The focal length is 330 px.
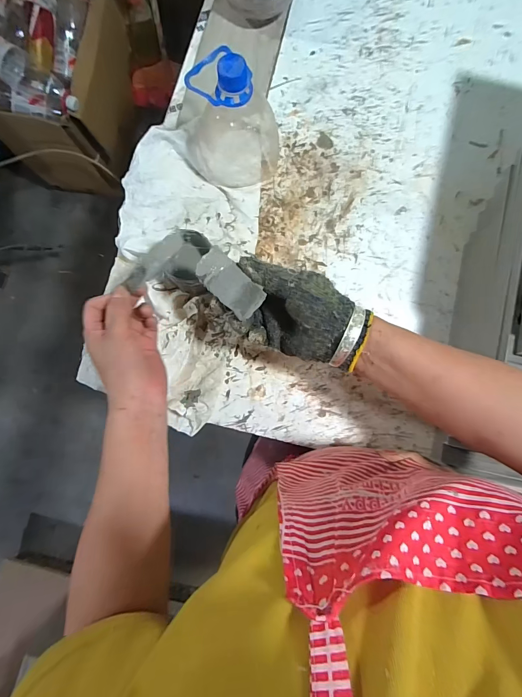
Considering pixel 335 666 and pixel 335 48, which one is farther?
pixel 335 48

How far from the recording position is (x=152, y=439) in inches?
12.60

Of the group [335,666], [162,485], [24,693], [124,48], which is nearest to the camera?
[335,666]

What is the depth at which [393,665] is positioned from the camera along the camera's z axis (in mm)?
160

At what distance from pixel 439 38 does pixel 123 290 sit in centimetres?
57.9

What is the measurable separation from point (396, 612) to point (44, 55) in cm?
131.7

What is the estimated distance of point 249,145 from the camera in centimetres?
43.5

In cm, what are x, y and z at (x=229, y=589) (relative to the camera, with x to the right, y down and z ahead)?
(-1.9, 14.7, 21.3)

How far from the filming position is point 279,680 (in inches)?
6.47

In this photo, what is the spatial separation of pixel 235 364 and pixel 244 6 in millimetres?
491

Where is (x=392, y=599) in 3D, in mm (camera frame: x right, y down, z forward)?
(71, 134, 187)

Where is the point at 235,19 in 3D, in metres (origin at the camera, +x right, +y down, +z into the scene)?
(-0.038, -0.487, 0.466)

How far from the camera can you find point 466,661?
0.539 feet

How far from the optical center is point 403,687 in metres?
0.155

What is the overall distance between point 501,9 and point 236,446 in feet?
4.474

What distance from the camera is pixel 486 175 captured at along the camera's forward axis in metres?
0.458

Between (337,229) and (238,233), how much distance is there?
13.6 cm

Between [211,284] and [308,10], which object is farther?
[308,10]

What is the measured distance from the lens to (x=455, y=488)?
0.718 feet

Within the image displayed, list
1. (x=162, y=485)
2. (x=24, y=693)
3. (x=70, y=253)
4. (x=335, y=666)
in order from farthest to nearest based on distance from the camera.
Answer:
(x=70, y=253), (x=162, y=485), (x=24, y=693), (x=335, y=666)

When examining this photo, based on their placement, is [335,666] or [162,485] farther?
[162,485]

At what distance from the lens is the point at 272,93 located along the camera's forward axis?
1.480ft

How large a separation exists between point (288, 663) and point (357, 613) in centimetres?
4.3
